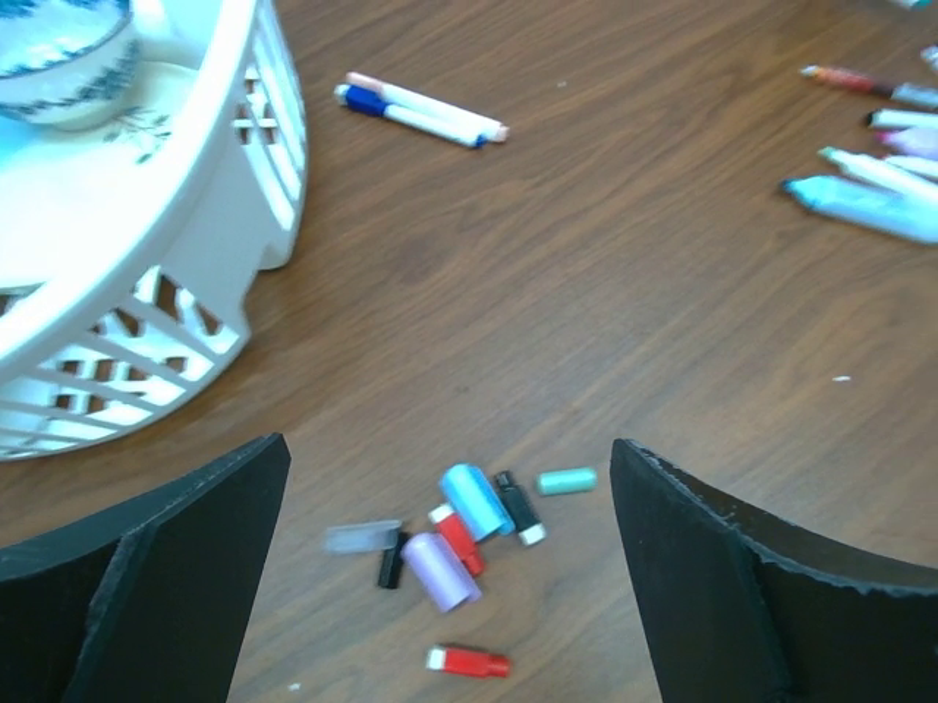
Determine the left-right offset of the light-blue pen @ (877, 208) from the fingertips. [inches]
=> right 10.2 in
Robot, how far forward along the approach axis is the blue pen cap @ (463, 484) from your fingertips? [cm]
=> ~7.1 cm
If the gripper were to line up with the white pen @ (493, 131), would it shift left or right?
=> right
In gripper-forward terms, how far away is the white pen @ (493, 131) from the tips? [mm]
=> ~290 mm
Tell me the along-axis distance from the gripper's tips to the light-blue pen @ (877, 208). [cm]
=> ~22.3 cm
